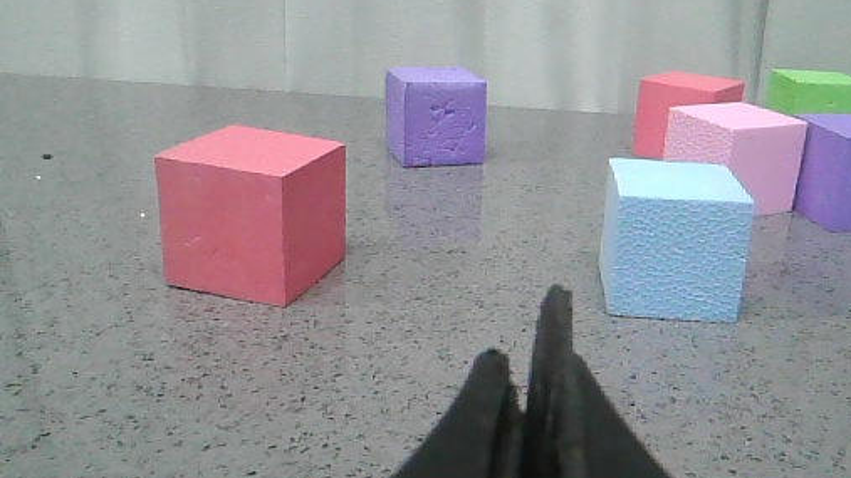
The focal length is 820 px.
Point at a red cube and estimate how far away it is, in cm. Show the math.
Pixel: (250, 212)
Opposite edges: (160, 216), (346, 216)
Apparent size = 346 - 160 = 186 px
True size ≈ 8.2 cm
Depth = focal length * true size / apparent size = 820 * 8.2 / 186 = 36.2 cm
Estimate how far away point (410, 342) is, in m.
0.340
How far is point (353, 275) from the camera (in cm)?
39.9
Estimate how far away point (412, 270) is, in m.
0.408
